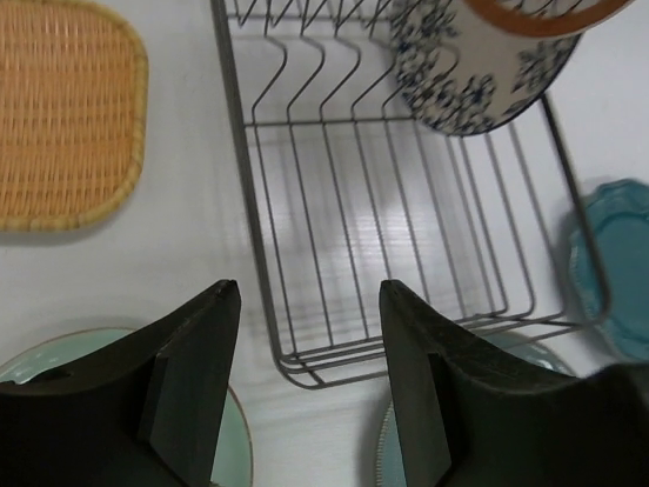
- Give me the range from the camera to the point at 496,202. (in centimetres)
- Approx. 45.4 cm.
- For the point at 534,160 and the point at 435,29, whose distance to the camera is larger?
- The point at 534,160.
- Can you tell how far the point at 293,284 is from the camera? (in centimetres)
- Approx. 37.8 cm.
